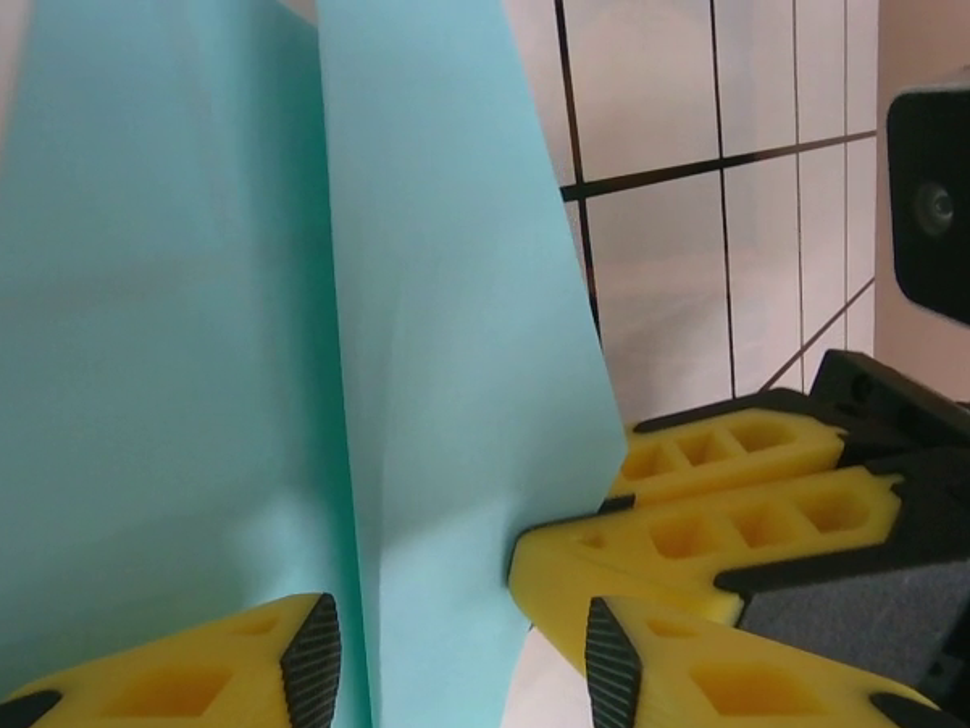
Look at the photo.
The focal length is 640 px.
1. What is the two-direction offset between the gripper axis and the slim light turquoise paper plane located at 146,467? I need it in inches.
Left by 1.7 in, up by 0.9 in
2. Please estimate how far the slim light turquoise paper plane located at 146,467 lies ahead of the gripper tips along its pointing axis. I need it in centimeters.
0.5 cm
